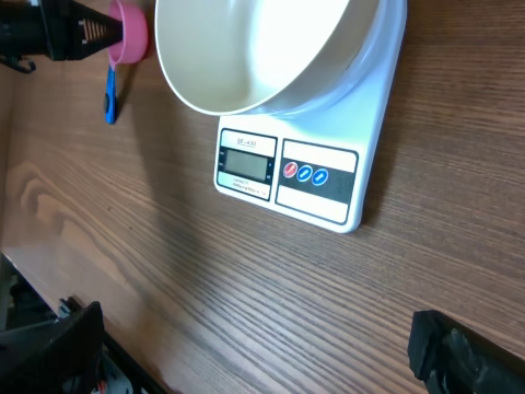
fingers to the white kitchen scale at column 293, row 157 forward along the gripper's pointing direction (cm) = 20.1
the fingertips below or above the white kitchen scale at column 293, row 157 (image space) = below
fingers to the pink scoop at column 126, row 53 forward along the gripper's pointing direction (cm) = 39.8
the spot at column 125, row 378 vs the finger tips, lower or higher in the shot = lower
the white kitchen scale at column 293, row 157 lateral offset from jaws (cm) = 2.4 right
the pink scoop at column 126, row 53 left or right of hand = left
